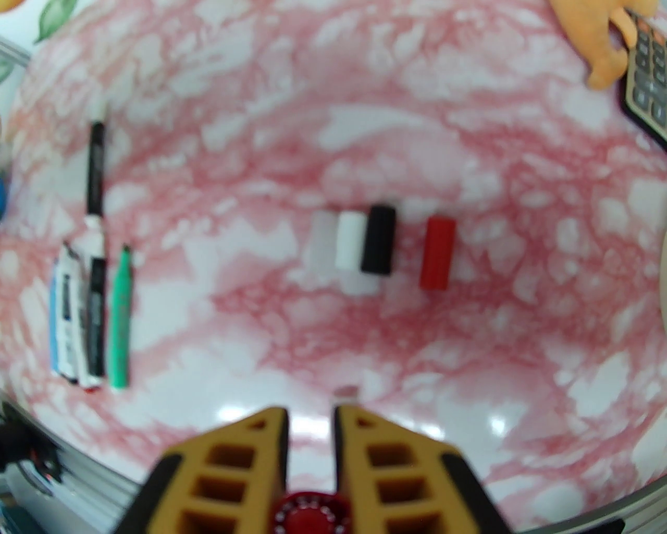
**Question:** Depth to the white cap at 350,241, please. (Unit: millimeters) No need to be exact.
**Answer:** 188 mm

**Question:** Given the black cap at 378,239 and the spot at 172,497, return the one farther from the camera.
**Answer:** the black cap at 378,239

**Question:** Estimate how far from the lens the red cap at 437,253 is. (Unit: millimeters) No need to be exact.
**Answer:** 172 mm

